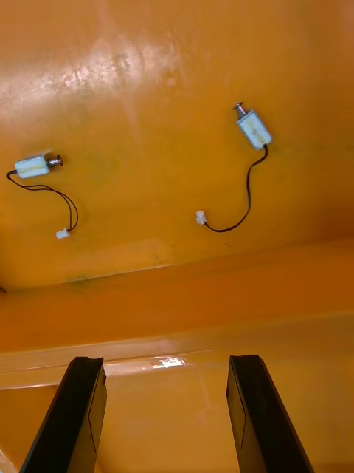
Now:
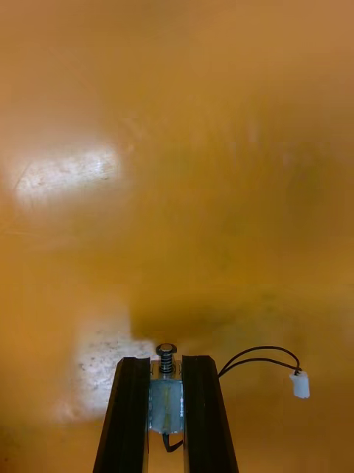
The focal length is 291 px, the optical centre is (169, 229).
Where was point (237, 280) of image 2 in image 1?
[95, 129]
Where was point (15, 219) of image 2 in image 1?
out of view
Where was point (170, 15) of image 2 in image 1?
out of view
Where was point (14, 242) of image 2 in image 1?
out of view
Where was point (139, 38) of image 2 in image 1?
out of view
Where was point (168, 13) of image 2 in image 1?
out of view
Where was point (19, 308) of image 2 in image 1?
out of view
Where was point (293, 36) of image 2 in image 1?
out of view
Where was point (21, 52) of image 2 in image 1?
out of view
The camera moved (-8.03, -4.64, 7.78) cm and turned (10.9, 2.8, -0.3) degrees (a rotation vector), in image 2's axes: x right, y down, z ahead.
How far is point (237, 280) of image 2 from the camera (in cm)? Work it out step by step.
In image 1: (95, 129)
Lens distortion: small
Corrected for the turn = (95, 129) rotated by (-10.9, -2.8, 0.3) degrees = (84, 186)
Parallax in x = 84 − 237 = -153 px
Pixels from centre = 84 − 169 = -85 px
Depth = (focal length × move right − pixels from centre × move ahead) / parallax = (291 × (-8.03) − (-85) × 7.78) / (-153) = (-2336.73 − (-661.3)) / (-153) = -1675.43 / (-153) = 11.0 cm
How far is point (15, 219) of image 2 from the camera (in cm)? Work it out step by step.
In image 1: out of view, so can't triangulate
Depth by eye ≈ 10.5 cm
